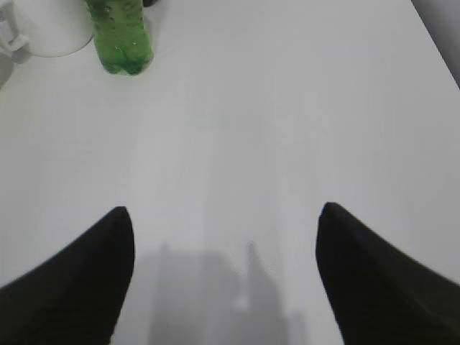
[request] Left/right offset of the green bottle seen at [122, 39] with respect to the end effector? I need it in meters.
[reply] Left 0.090 meters.
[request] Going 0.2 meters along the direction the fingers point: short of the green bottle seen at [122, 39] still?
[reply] Yes.
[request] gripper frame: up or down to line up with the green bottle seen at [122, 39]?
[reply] Up.
